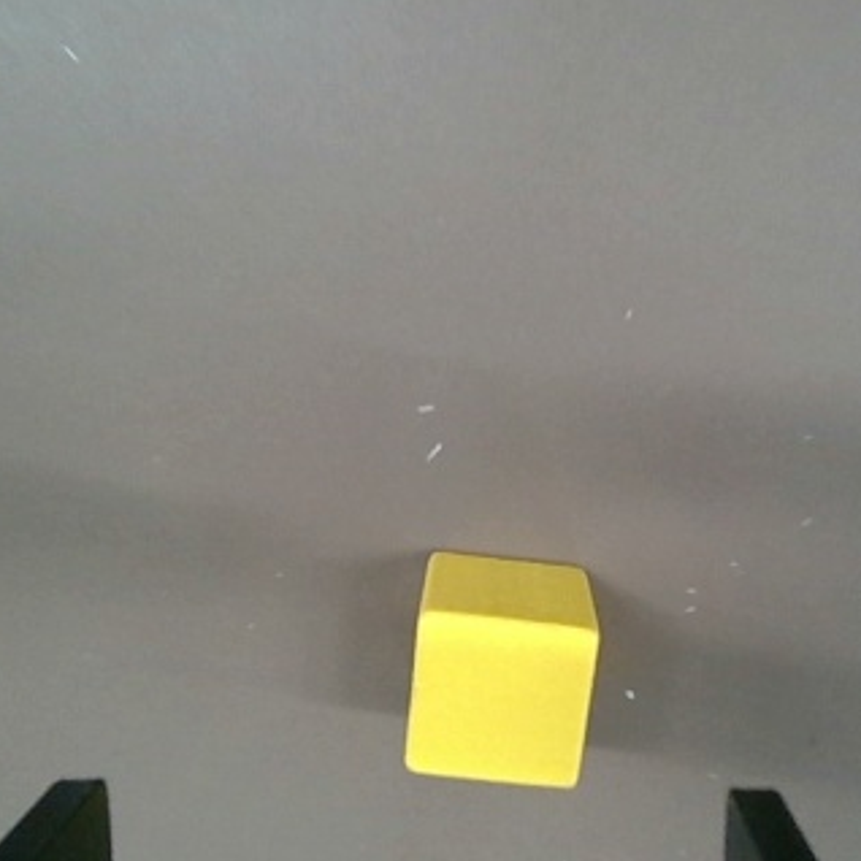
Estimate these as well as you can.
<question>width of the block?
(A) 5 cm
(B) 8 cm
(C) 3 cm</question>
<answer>A</answer>
